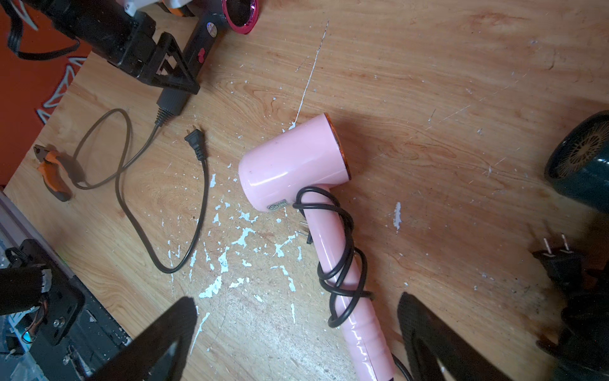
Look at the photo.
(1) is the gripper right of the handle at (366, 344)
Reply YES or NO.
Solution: NO
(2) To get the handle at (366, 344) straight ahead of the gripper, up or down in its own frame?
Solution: Move the gripper down.
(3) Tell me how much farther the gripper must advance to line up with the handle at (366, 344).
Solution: Around 0.04 meters forward.
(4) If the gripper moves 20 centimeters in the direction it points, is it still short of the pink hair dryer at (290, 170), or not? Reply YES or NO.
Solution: NO
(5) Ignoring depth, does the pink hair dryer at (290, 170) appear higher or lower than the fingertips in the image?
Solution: The pink hair dryer at (290, 170) is higher in the image.
